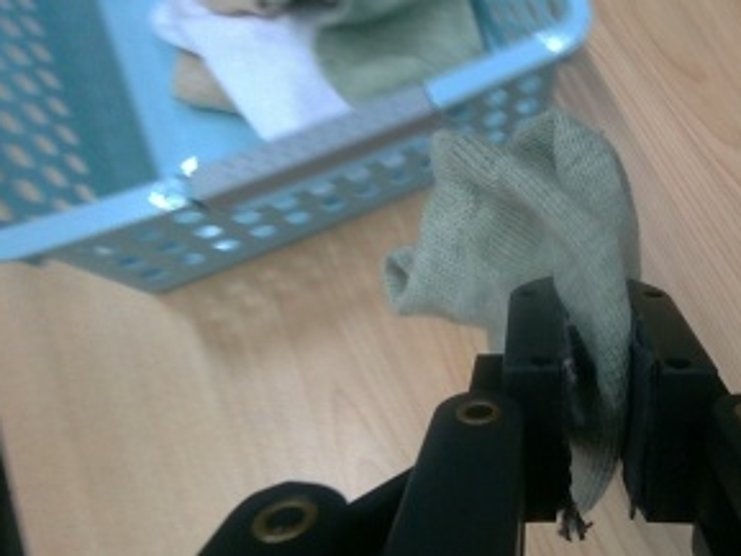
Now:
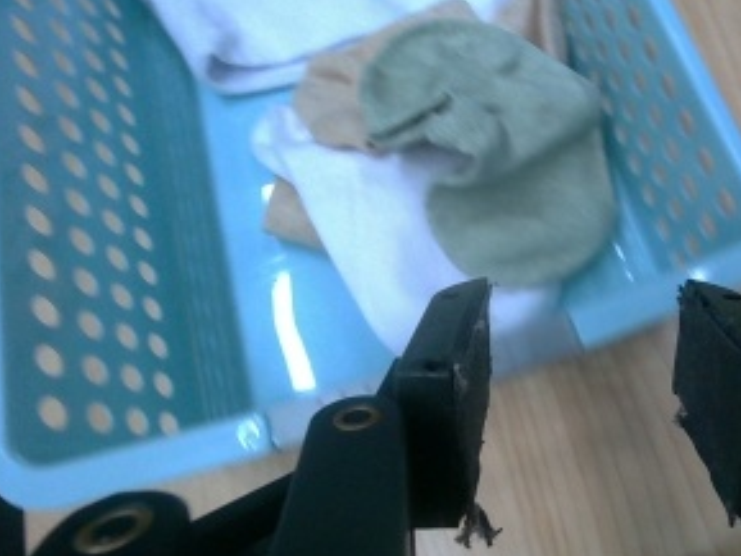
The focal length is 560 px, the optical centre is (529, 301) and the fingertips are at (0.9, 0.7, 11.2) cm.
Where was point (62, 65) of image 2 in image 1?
out of view
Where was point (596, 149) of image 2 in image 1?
[463, 5]
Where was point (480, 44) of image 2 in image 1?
out of view
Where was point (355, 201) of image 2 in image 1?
[251, 55]
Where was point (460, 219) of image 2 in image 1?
[346, 62]
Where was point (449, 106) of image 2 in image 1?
out of view
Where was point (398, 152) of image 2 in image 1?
[287, 12]
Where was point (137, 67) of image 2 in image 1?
out of view
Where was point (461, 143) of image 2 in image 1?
out of view
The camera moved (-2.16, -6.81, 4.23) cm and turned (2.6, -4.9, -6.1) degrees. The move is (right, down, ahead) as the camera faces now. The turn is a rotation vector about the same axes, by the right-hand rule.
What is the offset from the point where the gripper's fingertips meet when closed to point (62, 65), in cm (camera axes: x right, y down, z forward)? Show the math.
Match in image 1: out of view, so can't triangulate
Estimated depth ≈ 20.3 cm
Right of the camera ≈ -17.1 cm
Down from the camera ≈ -8.7 cm
Offset = (right, down, depth) - fingertips = (-17.1, -8.7, 20.3) - (0.9, 0.7, 11.2) = (-18.0, -9.4, 9.1) cm
Would the fingertips close on that exact spot? no
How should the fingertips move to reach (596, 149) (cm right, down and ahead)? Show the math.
Match in image 1: (463, 5)
Lens distortion: small
Corrected for the turn = (463, 5) rotated by (-2.6, 4.9, 6.1) degrees = (542, 35)
Shift in y = 35 - 149 = -114 px
Pixels from centre = 35 - 301 = -266 px
Depth = (focal length × move down - pixels from centre × move ahead) / shift = (560 × (-6.81) - (-266) × 4.23) / (-114) = (-3813.6 - (-1125.18)) / (-114) = -2688.42 / (-114) = 23.6 cm
Right of the camera = (x - centre x) × depth / focal length = (596 - 529) × 23.6 / 560 = 2.8 cm
Down from the camera = (y - centre y) × depth / focal length = (149 - 301) × 23.6 / 560 = -6.4 cm
Offset = (right, down, depth) - fingertips = (2.8, -6.4, 23.6) - (0.9, 0.7, 11.2) = (1.9, -7.1, 12.4) cm
Would the fingertips close on that exact spot? no
